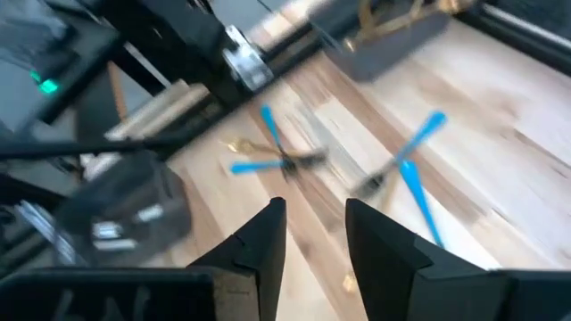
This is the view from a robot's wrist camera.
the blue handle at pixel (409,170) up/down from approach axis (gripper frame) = down by 9 centimetres
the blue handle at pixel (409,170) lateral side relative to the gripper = right
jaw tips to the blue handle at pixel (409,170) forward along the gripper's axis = 25 centimetres
